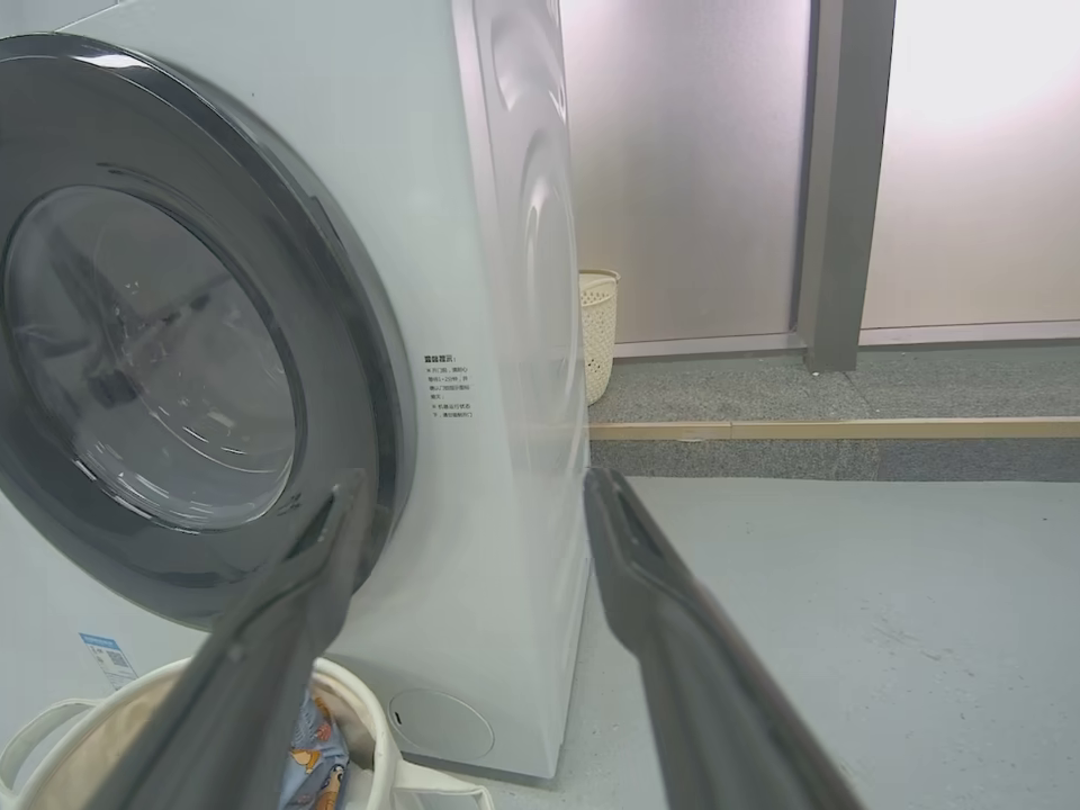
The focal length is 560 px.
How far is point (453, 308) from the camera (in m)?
0.366
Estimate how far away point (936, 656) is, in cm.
65.7
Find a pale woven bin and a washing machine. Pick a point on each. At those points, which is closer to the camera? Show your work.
Pale woven bin: at (596, 279), depth: about 103.7 cm
Washing machine: at (216, 198), depth: about 34.8 cm
Comparison: 34.8 < 103.7
Answer: washing machine
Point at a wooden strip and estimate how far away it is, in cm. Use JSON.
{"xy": [1006, 425], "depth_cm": 88.5}
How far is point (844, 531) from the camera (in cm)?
87.9
